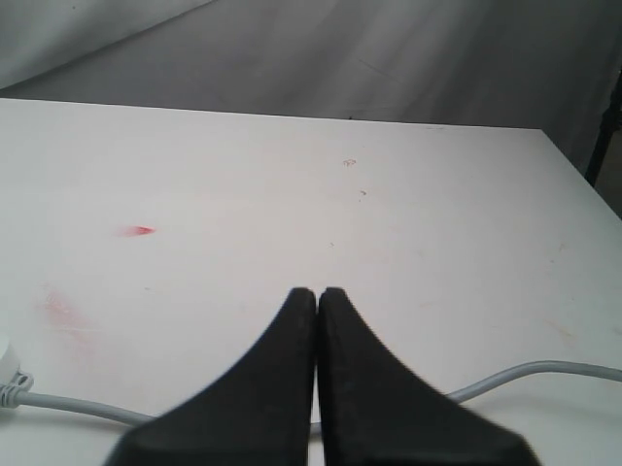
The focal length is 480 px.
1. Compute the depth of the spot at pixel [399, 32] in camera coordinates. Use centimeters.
90.1 cm
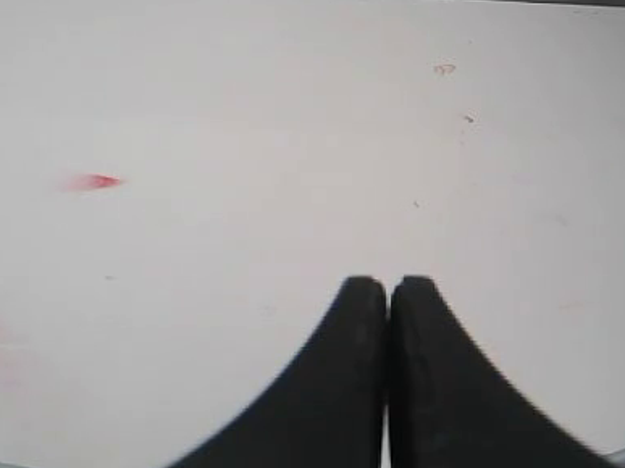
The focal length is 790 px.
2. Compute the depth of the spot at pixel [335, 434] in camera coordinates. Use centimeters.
7.5 cm
